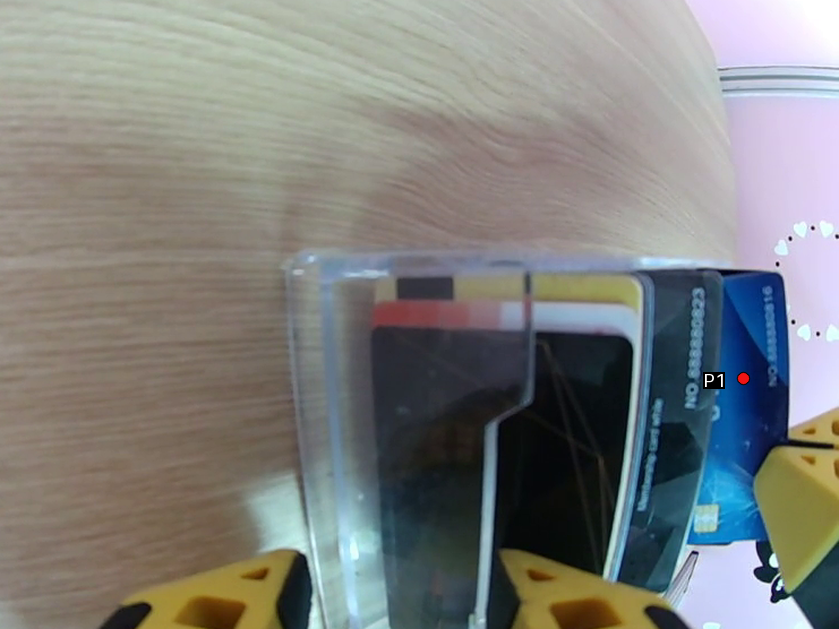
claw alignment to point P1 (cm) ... right by 9.9; up by 2.5
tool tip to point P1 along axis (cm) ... 3.0
